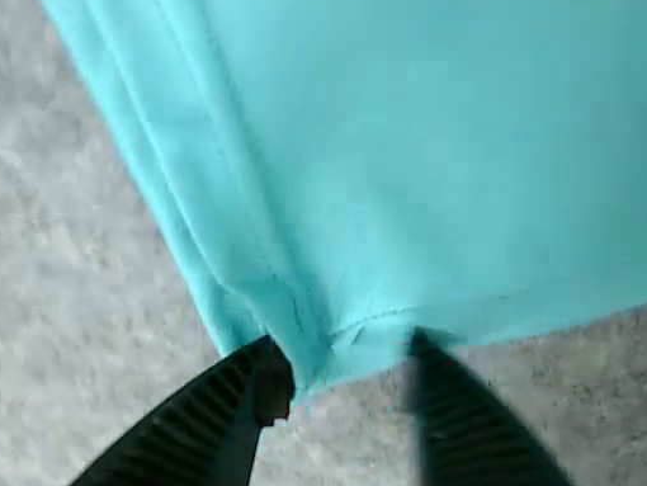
Comparing how far point (x=612, y=452) and point (x=320, y=26) are from the camera, the farther is point (x=612, y=452).
The camera sees point (x=98, y=302) at a depth of 5.5 in.
Measured from the camera, point (x=33, y=465) is 6.4 in away.
Out of point (x=0, y=466) and point (x=586, y=196), closest to the camera is point (x=586, y=196).
Point (x=242, y=157) appears at a camera distance of 4.7 in.
The distance of point (x=586, y=196) from point (x=33, y=465) is about 6.4 in.
